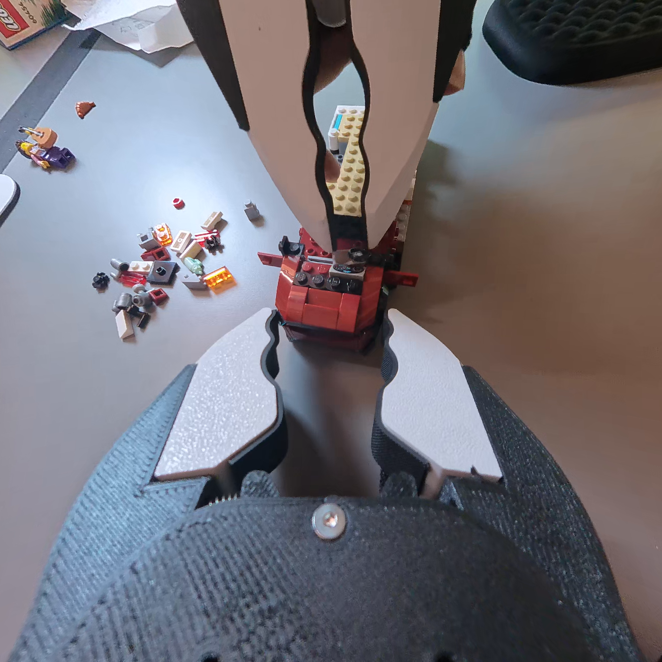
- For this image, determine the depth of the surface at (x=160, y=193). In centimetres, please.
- 21.7 centimetres
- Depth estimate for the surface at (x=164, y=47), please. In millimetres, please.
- 285 millimetres
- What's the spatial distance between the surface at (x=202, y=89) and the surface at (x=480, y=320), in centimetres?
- 32.3 centimetres
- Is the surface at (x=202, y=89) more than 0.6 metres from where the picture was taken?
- No
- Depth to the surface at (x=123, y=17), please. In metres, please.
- 0.278 metres
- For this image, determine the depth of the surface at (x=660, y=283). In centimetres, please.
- 15.1 centimetres
